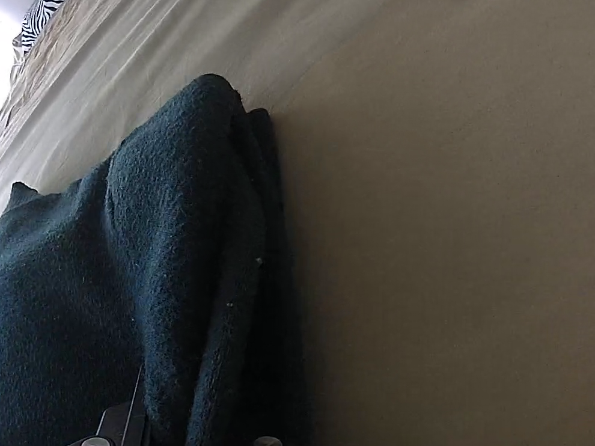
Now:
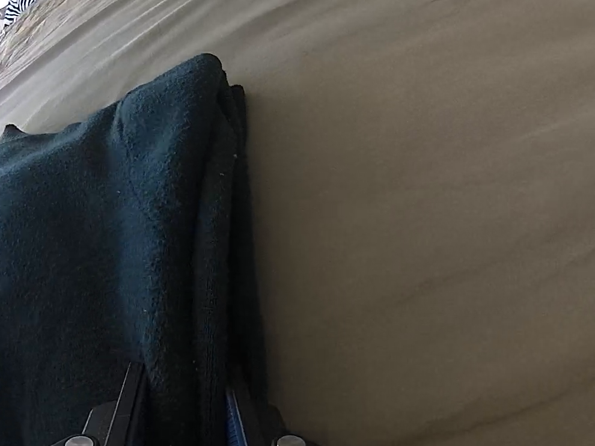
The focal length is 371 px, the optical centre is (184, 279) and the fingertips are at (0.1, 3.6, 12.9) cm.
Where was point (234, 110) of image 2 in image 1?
[254, 144]
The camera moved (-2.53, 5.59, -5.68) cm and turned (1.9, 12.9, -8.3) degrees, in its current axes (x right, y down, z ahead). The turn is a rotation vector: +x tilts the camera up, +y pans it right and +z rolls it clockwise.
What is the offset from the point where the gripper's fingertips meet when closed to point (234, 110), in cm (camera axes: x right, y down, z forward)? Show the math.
In image 1: (254, 144)
Lens distortion: too large to triangulate
Estimated depth ≈ 18.6 cm
Right of the camera ≈ 2.7 cm
Down from the camera ≈ -9.2 cm
Offset = (right, down, depth) - fingertips = (2.7, -9.2, 18.6) - (0.1, 3.6, 12.9) = (2.6, -12.8, 5.7) cm
Would the fingertips close on that exact spot? no
